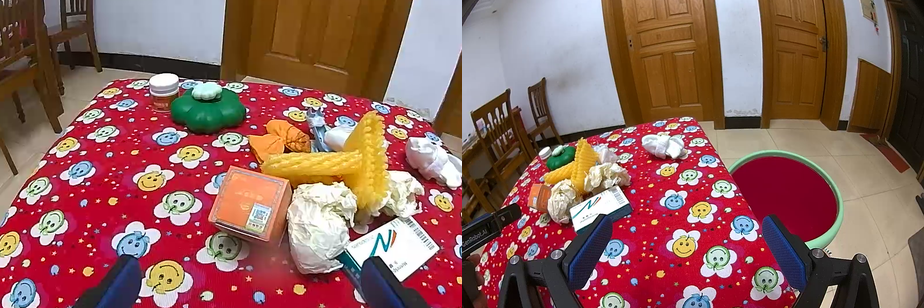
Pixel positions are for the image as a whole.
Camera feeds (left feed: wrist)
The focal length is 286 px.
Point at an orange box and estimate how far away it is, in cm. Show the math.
Location: (250, 203)
Endpoints: (243, 236), (259, 172)
Apparent size = √((259 − 243)² + (236 − 172)²) = 66 px
Real size ≈ 4.5 cm
Distance = focal length × real size / apparent size = 286 × 4.5 / 66 = 19.5 cm
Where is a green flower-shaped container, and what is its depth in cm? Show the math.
Location: (208, 110)
Endpoints: (172, 119), (238, 97)
Apparent size = √((238 − 172)² + (119 − 97)²) = 70 px
Real size ≈ 8.9 cm
Distance = focal length × real size / apparent size = 286 × 8.9 / 70 = 36.4 cm
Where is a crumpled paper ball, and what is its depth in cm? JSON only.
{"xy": [317, 226], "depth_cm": 18.5}
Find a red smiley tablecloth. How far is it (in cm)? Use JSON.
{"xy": [209, 298], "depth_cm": 18.5}
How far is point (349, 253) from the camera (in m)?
0.20
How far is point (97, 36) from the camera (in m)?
1.69
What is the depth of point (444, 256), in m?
0.22
